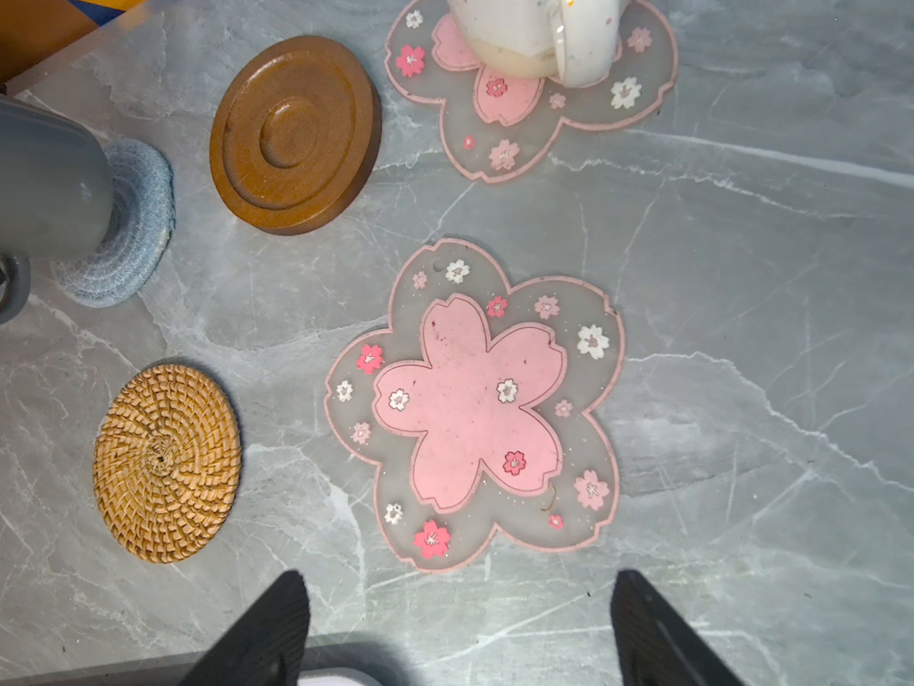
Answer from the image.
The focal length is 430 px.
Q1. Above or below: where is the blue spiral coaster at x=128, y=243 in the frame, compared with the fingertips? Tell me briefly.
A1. The blue spiral coaster at x=128, y=243 appears above the fingertips in the frame.

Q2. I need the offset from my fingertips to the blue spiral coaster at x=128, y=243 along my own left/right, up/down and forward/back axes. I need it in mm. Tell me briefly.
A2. Travel 218 mm left, 23 mm up and 212 mm forward.

